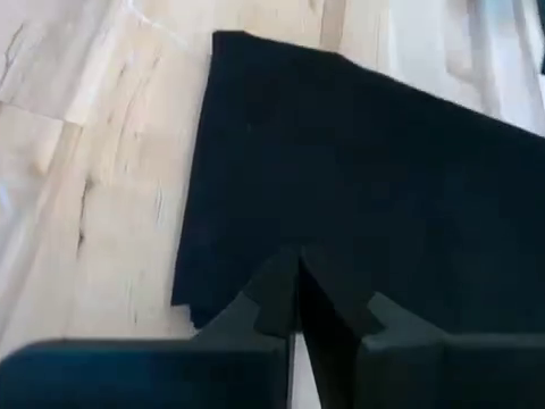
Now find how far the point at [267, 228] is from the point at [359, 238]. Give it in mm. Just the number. 41
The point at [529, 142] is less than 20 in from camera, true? yep
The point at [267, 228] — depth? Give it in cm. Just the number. 13.9
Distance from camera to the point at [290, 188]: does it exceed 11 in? nope
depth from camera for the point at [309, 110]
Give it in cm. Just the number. 16.7
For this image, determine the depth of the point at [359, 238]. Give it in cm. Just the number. 15.5
